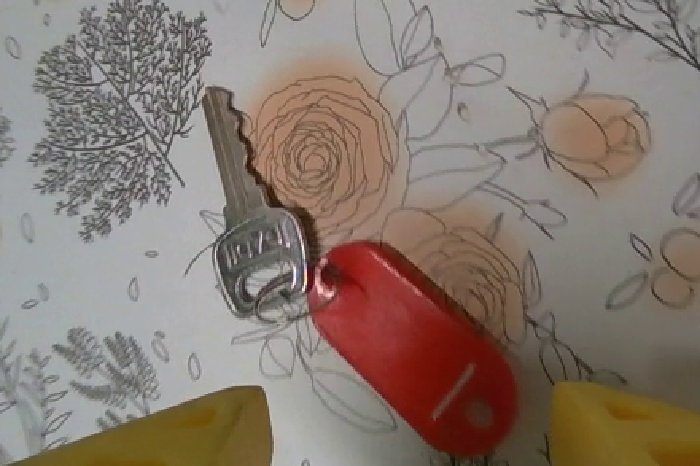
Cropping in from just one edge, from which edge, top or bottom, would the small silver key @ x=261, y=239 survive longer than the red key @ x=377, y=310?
bottom
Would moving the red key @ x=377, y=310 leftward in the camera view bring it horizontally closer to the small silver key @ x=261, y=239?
yes
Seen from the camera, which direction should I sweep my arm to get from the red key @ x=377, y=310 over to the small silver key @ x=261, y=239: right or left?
left
